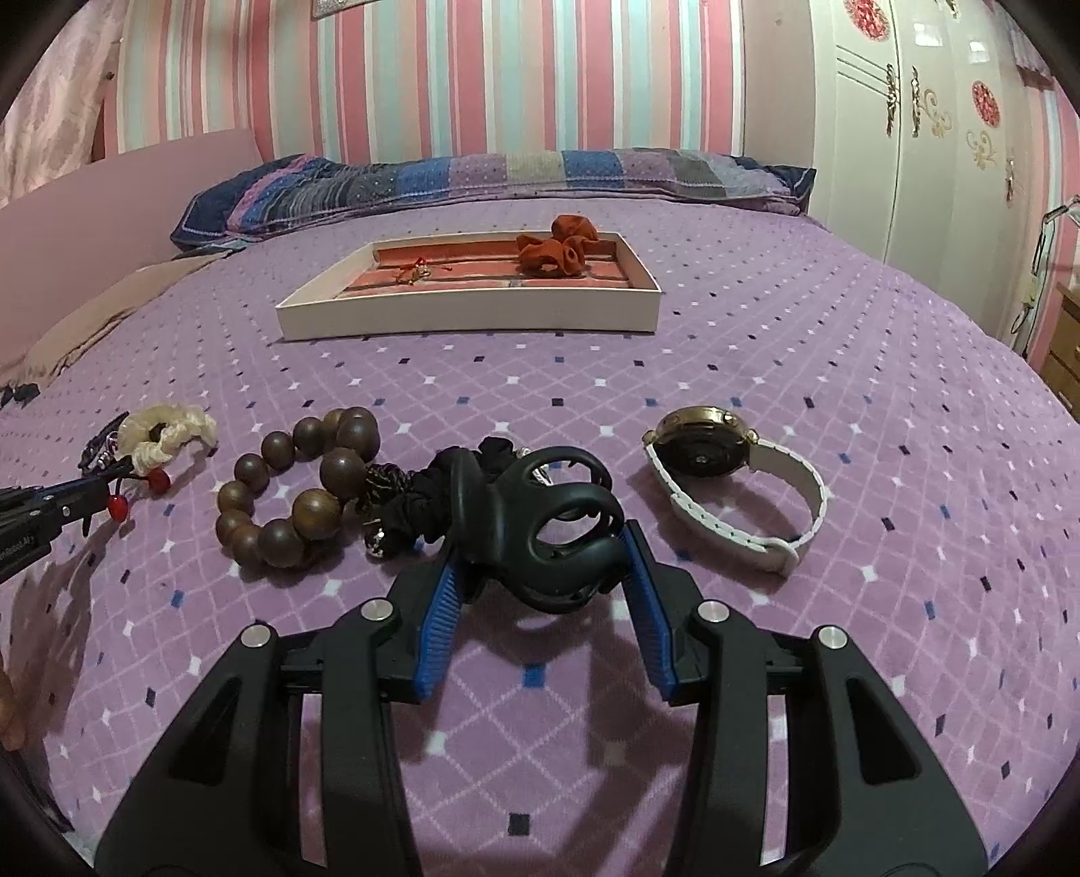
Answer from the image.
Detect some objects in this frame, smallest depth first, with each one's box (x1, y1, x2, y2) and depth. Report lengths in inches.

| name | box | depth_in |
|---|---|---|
| black scrunchie | [366, 436, 517, 559] | 4.9 |
| brown wooden bead bracelet | [215, 407, 381, 570] | 6.4 |
| white strap watch | [643, 406, 828, 577] | 6.5 |
| white shallow box | [275, 231, 662, 341] | 12.3 |
| orange scrunchie | [516, 215, 599, 277] | 16.8 |
| blue patchwork blanket | [171, 148, 815, 250] | 42.6 |

